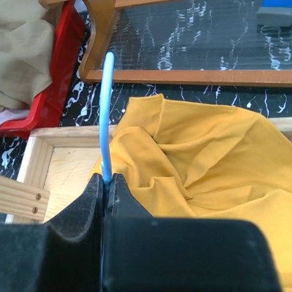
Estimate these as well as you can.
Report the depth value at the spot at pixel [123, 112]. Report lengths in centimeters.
43.5 cm
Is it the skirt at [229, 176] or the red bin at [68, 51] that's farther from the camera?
the red bin
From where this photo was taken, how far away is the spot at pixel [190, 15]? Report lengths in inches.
18.0 in
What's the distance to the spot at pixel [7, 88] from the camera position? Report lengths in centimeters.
40.0 cm
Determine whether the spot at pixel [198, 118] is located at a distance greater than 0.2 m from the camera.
yes
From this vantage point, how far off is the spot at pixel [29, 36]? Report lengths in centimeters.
42.6 cm
